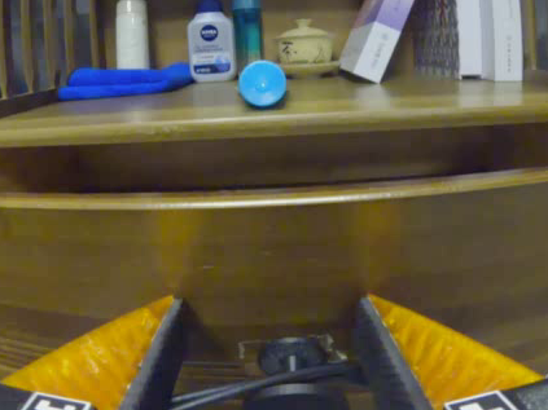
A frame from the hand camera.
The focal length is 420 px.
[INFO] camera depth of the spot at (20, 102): 351 millimetres
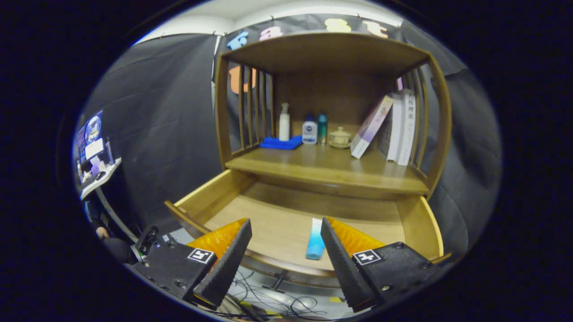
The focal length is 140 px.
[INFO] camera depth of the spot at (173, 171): 806 millimetres
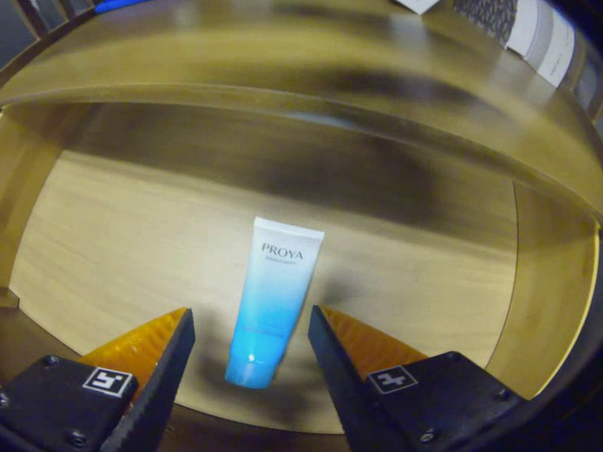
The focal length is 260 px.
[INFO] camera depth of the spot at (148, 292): 167 millimetres
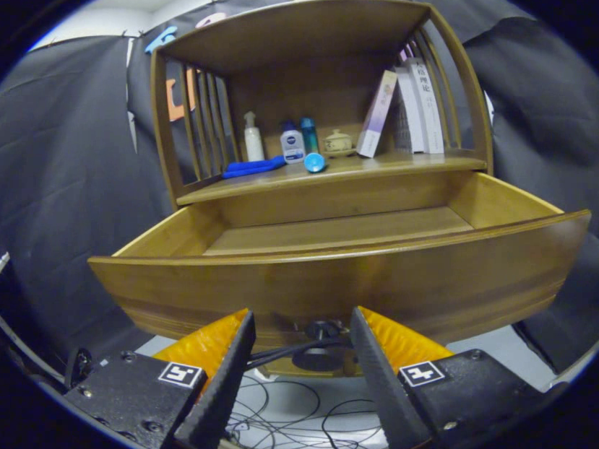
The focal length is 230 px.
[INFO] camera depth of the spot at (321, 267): 129 millimetres
